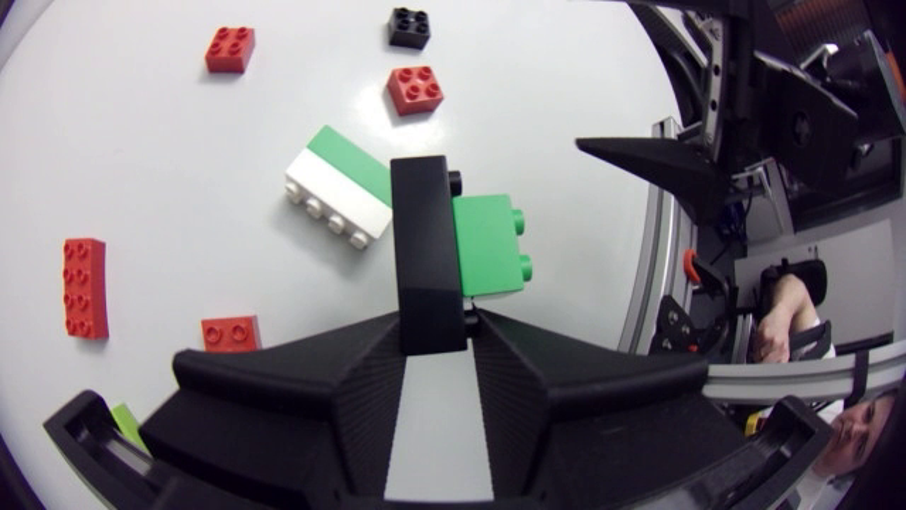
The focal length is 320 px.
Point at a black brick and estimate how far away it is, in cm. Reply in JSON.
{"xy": [423, 241], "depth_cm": 11.0}
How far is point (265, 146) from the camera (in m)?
0.183
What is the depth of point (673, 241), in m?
0.279
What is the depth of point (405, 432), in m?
0.181
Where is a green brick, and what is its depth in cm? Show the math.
Position in the image: (490, 248)
Edge pixels: (486, 195), (498, 293)
Size in pixels = √((498 − 486)² + (293 − 195)²) = 99 px
Physical size ≈ 3.5 cm
Depth = focal length × physical size / size in pixels = 320 × 3.5 / 99 = 11.3 cm
